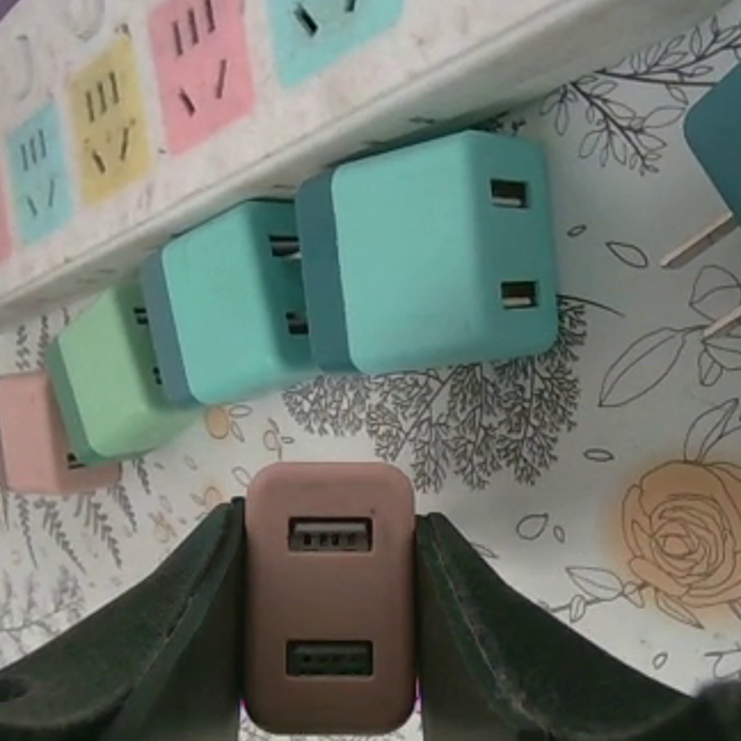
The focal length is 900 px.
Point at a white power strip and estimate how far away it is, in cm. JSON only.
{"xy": [296, 58], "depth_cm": 17.0}
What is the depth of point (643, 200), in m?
0.155
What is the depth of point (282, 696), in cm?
13.2
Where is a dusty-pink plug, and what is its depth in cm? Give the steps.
Pixel: (332, 595)
Endpoints: (330, 463), (330, 732)
Size in pixels = 732 − 463 = 269 px
True size ≈ 4.0 cm
Depth = focal length × true size ÷ size in pixels = 900 × 4.0 ÷ 269 = 13.4 cm
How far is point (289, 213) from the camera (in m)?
0.205
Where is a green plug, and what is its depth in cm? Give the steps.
Pixel: (115, 378)
Endpoints: (82, 315), (141, 451)
Size in pixels = √((141 − 82)² + (451 − 315)²) = 148 px
True size ≈ 4.2 cm
Depth = focal length × true size ÷ size in pixels = 900 × 4.2 ÷ 148 = 25.5 cm
